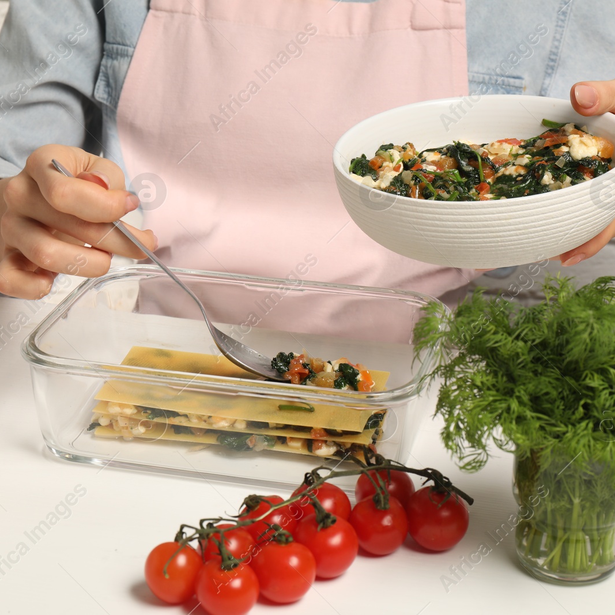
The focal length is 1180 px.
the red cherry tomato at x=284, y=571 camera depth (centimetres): 55.8
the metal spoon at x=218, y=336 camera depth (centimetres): 71.8
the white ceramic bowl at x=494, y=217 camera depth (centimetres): 57.9
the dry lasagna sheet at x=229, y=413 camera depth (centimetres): 64.2
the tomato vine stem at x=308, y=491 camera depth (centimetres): 57.5
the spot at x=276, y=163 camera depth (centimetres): 89.7
